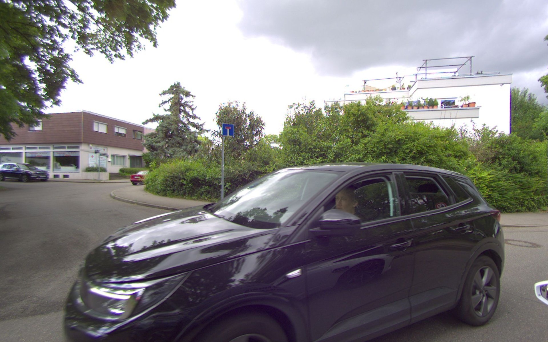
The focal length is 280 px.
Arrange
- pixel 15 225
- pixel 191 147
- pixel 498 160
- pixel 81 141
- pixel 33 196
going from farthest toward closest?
pixel 81 141
pixel 191 147
pixel 33 196
pixel 498 160
pixel 15 225

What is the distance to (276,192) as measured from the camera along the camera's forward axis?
3.44 metres

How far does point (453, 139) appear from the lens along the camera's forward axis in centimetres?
1193

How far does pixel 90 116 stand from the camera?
101 ft

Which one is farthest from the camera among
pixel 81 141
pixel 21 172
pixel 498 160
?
pixel 81 141

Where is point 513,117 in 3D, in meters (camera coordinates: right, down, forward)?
(24.52, -5.52, 28.98)

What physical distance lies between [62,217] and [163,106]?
1709 centimetres

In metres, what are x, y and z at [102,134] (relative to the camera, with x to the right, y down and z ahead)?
(-20.10, -4.27, 32.44)

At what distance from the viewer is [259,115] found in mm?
14702

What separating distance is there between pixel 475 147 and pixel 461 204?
37.8ft

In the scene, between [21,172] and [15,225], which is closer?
[15,225]

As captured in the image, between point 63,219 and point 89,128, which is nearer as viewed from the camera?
point 63,219

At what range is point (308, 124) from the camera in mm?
11795

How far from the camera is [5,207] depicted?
33.9 feet

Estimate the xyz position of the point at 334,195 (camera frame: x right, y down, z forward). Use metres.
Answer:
(0.80, 0.30, 3.90)

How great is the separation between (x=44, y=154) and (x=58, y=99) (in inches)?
1226

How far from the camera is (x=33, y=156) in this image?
109ft

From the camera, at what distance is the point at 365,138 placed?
10.8 m

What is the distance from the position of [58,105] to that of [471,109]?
71.1 feet

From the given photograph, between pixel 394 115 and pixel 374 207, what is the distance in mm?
10280

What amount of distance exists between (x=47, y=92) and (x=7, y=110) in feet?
34.8

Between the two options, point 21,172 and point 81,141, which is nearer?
point 21,172

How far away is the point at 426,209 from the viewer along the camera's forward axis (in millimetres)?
2564
